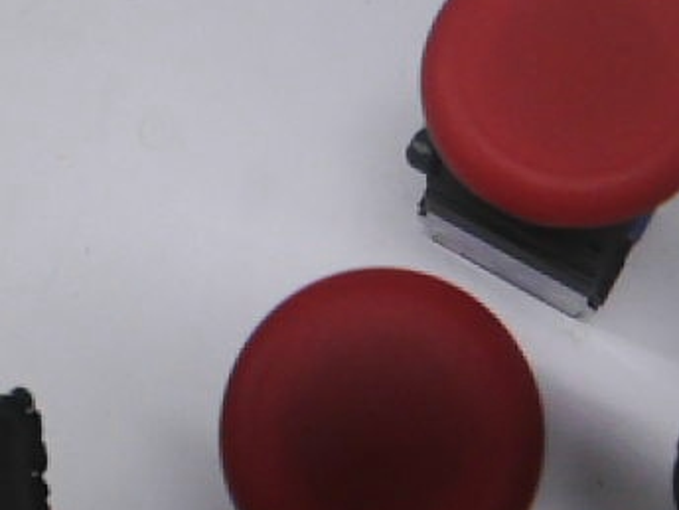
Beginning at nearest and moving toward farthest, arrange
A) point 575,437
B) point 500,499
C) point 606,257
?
point 500,499 → point 606,257 → point 575,437

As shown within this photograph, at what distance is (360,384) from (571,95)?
4.4 cm

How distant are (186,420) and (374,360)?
86 mm

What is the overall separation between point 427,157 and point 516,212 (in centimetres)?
3.9

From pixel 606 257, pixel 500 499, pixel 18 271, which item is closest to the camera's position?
pixel 500 499

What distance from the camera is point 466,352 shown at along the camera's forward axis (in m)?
0.114

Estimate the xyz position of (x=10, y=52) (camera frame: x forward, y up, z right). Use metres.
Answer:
(0.215, 0.045, -0.072)

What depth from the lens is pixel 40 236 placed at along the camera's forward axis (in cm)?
20.4

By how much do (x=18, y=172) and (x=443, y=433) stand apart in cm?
13.1

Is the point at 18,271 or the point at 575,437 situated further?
the point at 18,271

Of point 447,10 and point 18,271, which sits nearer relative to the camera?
point 447,10

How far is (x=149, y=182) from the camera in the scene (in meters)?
0.204

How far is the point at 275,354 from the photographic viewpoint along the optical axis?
117 mm

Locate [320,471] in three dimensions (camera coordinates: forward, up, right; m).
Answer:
(0.112, -0.025, -0.002)

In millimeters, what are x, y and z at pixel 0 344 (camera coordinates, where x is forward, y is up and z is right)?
(200, -18, -69)

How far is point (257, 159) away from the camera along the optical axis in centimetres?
20.2

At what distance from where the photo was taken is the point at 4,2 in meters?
0.218

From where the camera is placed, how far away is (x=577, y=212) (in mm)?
117

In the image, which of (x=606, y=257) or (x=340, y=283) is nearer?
(x=340, y=283)

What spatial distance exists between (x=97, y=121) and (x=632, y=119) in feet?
0.418

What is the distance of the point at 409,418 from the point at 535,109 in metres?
0.041

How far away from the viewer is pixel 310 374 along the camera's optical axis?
0.379 ft

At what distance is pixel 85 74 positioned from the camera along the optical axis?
0.211 metres
